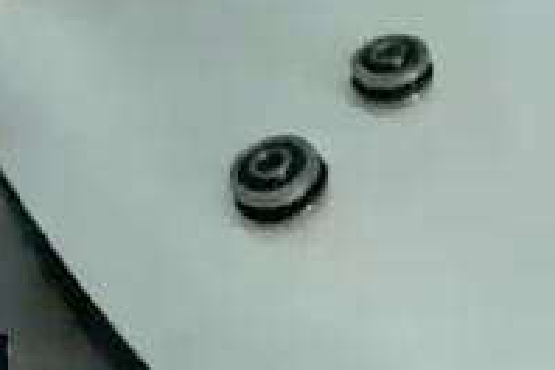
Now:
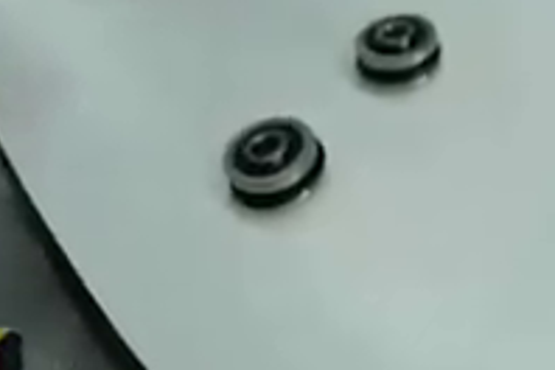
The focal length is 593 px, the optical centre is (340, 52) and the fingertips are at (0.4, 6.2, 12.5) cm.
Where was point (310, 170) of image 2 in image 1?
[313, 185]
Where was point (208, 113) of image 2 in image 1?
[210, 132]
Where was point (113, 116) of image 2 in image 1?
[113, 138]
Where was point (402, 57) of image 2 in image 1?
[396, 75]
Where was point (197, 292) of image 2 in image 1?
[208, 306]
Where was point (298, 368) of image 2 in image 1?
out of view
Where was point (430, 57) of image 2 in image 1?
[423, 75]
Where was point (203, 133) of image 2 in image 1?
[207, 151]
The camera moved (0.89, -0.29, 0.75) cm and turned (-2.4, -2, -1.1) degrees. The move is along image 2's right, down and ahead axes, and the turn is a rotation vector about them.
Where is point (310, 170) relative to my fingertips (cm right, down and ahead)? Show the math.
In image 1: (313, 185)
Lens distortion: small
Corrected for the turn = (313, 185) rotated by (2.4, 2, 1.1) degrees = (332, 159)
Parallax in x = 332 - 310 = 22 px
Pixels from centre = 332 - 340 = -8 px
Depth = (focal length × move right - pixels from centre × move ahead) / parallax = (593 × 0.89 - (-8) × 0.75) / 22 = (527.77 - (-6)) / 22 = 533.77 / 22 = 24.3 cm
Right of the camera = (x - centre x) × depth / focal length = (310 - 340) × 24.3 / 593 = -1.2 cm
Down from the camera = (y - centre y) × depth / focal length = (170 - 52) × 24.3 / 593 = 4.8 cm
From the fingertips = (right, down, depth) - fingertips = (-1.2, 4.8, 24.3) - (0.4, 6.2, 12.5) = (-1.6, -1.4, 11.8) cm
Between the fingers? no
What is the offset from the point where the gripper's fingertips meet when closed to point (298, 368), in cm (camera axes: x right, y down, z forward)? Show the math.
In image 1: out of view, so can't triangulate
Depth ≈ 18.4 cm
Right of the camera ≈ -1.5 cm
Down from the camera ≈ 10.9 cm
From the fingertips = (right, down, depth) - fingertips = (-1.5, 10.9, 18.4) - (0.4, 6.2, 12.5) = (-1.9, 4.7, 5.9) cm
Between the fingers? no
